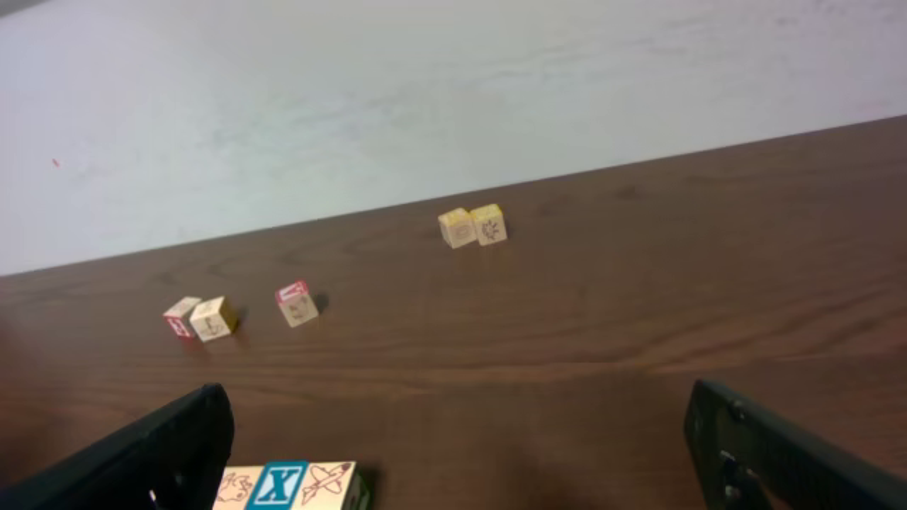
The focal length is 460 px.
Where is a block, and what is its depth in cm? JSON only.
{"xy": [458, 233], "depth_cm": 48.9}
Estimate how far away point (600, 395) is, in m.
0.293
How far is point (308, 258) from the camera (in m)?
0.563
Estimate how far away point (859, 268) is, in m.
0.330
